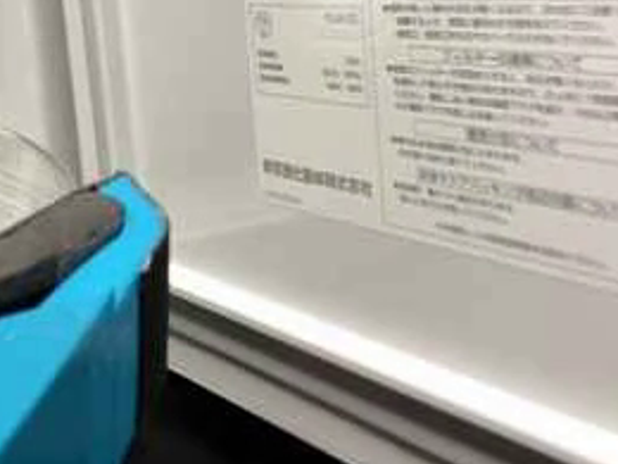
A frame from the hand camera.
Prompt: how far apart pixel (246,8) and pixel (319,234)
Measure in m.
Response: About 0.079m apart.

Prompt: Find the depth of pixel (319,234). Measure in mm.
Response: That's 364mm.

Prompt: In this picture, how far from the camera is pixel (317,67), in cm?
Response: Somewhere near 33.6cm.

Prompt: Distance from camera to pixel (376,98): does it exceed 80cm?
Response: nope

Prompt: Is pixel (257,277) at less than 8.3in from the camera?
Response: nope

